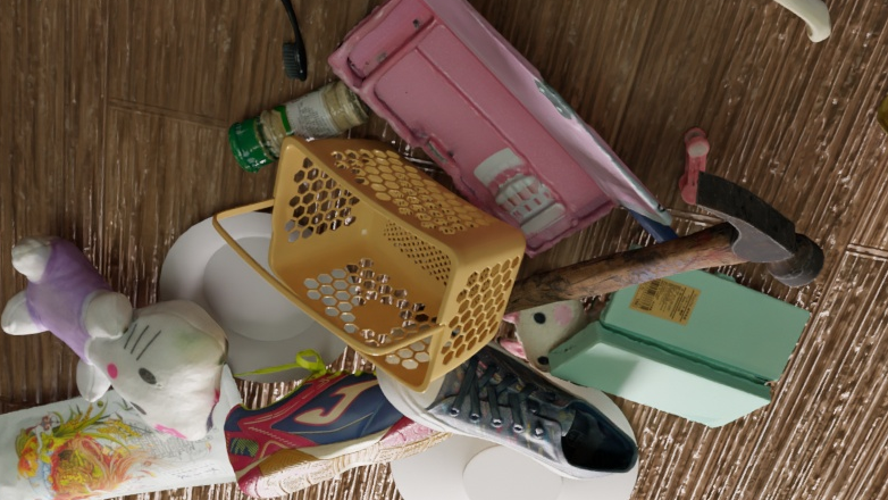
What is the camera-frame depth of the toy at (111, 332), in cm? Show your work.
Edges: (12, 296), (219, 398)
Real size across the line of sight: about 19.6 cm
Apparent size = sqrt((219 - 12)^2 + (398 - 296)^2) = 231 px
Focal length: about 1040 px
Depth = focal length * real size / apparent size = 1040 * 19.6 / 231 = 88.2 cm
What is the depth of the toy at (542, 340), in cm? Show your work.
Edges: (582, 301), (529, 363)
Real size across the line of sight: about 6.8 cm
Apparent size = sqrt((582 - 529)^2 + (363 - 301)^2) = 82 px
Depth = focal length * real size / apparent size = 1040 * 6.8 / 82 = 86.2 cm
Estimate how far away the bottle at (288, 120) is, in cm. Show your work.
Edges: (232, 155), (360, 99)
Real size across the line of sight: about 10.8 cm
Apparent size = sqrt((360 - 232)^2 + (155 - 99)^2) = 140 px
Depth = focal length * real size / apparent size = 1040 * 10.8 / 140 = 80.2 cm
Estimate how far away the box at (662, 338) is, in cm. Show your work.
Edges: (568, 338), (768, 404)
Real size across the line of sight: about 17.0 cm
Apparent size = sqrt((768 - 568)^2 + (404 - 338)^2) = 211 px
Depth = focal length * real size / apparent size = 1040 * 17.0 / 211 = 83.8 cm
